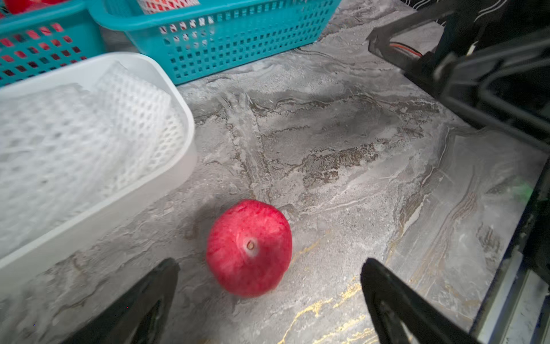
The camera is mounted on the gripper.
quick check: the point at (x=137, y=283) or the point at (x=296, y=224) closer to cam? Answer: point at (x=137, y=283)
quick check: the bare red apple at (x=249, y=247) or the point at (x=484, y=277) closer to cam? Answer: bare red apple at (x=249, y=247)
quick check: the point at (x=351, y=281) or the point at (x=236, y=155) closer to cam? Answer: point at (x=351, y=281)
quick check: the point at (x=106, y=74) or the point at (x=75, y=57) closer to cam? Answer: point at (x=106, y=74)
